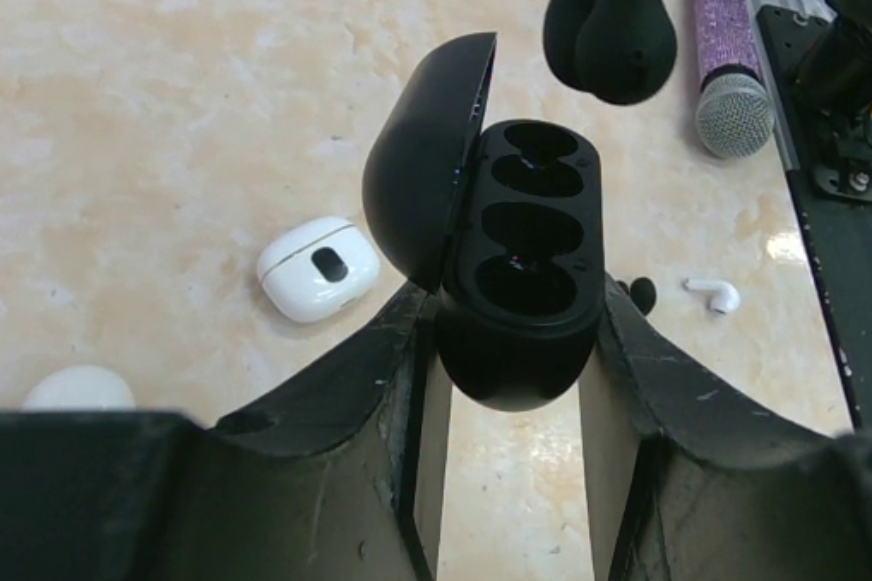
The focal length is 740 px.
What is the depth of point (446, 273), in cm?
10.4
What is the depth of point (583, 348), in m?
0.104
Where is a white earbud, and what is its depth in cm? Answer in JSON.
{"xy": [725, 302], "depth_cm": 42.1}
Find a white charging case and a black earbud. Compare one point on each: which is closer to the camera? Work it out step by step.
White charging case: at (321, 261), depth ≈ 34.5 cm
Black earbud: at (609, 24), depth ≈ 9.1 cm
Compare the depths: 9.1 < 34.5
Closer to the camera: black earbud
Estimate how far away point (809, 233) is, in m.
0.487
